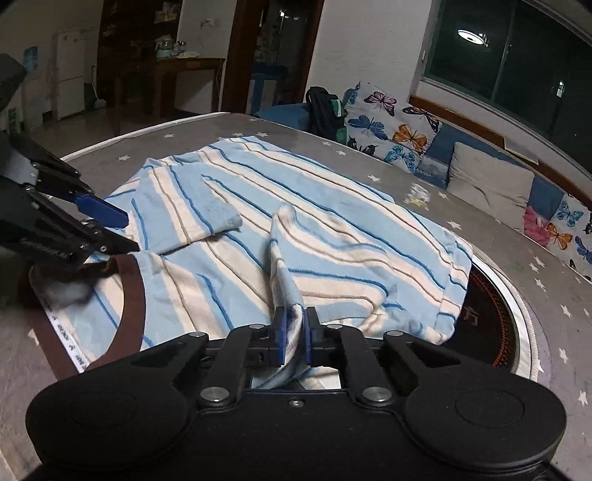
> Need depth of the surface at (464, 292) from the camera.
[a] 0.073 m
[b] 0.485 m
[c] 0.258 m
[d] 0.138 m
c
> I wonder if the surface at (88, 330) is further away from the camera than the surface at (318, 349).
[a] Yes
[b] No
a
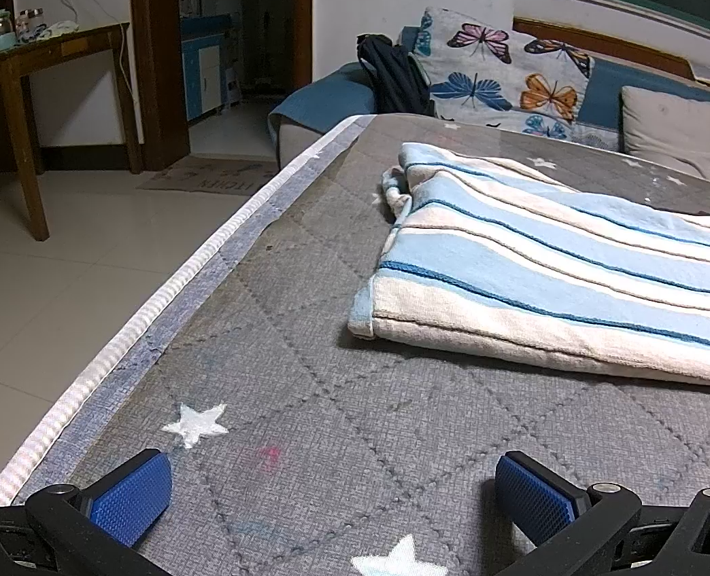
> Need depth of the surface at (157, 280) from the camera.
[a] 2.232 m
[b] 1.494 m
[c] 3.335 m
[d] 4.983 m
b
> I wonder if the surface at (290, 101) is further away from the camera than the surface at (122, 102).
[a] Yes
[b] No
b
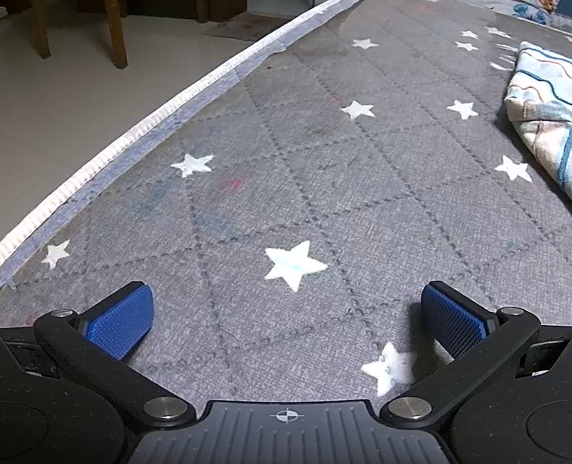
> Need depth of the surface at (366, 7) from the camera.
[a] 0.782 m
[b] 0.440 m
b
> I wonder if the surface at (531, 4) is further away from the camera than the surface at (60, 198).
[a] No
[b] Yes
b
